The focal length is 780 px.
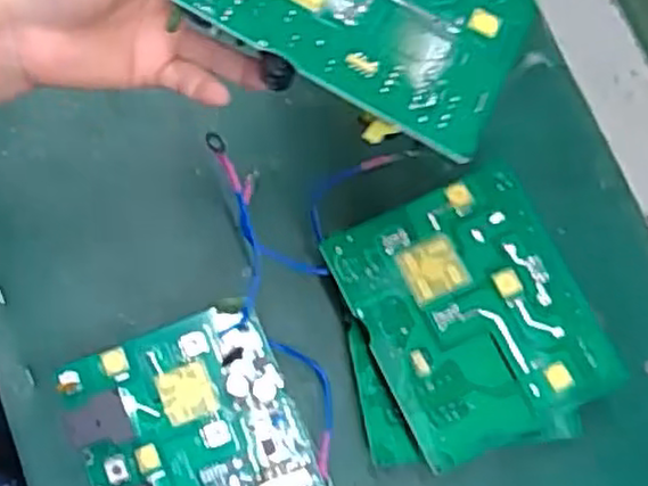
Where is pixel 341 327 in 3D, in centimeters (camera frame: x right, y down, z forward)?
(0.8, 4.9, 46.1)

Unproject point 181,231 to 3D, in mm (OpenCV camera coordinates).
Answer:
(-87, -7, 464)

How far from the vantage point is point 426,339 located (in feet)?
1.382

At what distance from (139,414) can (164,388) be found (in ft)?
0.063

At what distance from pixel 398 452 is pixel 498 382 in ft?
0.214

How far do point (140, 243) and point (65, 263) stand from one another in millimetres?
47

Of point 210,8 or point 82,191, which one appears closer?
point 210,8

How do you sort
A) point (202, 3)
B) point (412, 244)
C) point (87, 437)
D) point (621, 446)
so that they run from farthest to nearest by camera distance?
point (621, 446), point (412, 244), point (87, 437), point (202, 3)

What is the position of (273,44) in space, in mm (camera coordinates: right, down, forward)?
(-21, -77, 305)

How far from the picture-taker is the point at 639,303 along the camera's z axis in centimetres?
49.0

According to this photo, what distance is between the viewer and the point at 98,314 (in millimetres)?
446

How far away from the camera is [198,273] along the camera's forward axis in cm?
45.8

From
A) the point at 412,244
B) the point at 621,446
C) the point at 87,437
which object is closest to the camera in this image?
the point at 87,437

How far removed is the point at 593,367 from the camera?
0.429 metres

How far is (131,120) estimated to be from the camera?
465mm

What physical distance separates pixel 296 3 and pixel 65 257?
0.727ft

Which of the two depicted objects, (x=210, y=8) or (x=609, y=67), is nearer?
(x=210, y=8)

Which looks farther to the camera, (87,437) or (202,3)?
(87,437)

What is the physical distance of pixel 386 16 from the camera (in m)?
0.334

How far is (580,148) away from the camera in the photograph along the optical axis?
506 mm

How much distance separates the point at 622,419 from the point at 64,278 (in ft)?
1.095

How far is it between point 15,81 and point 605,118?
0.360 m

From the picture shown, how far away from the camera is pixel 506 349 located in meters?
0.427
